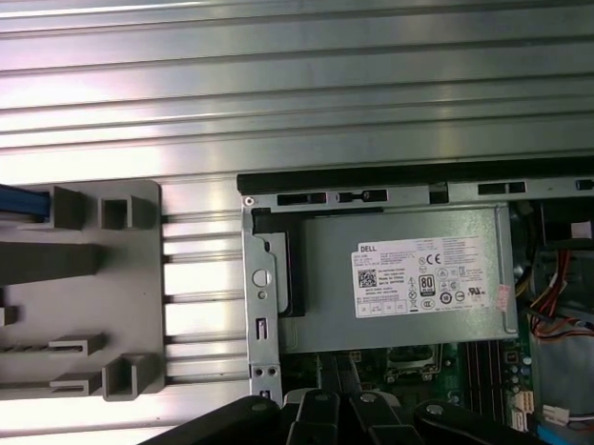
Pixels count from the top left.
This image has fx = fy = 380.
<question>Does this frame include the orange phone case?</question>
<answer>no</answer>
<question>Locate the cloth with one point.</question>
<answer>I can't spot any cloth.</answer>
<question>Which lies at the greater depth: the spot at pixel (x=25, y=293) or the spot at pixel (x=275, y=175)? Use a full sentence.</question>
<answer>Comparing the spot at pixel (x=25, y=293) with the spot at pixel (x=275, y=175), the object at greater depth is the spot at pixel (x=25, y=293).</answer>
<question>Is the grey slotted rack further back in the scene than the spot at pixel (x=523, y=198)?</question>
<answer>yes</answer>
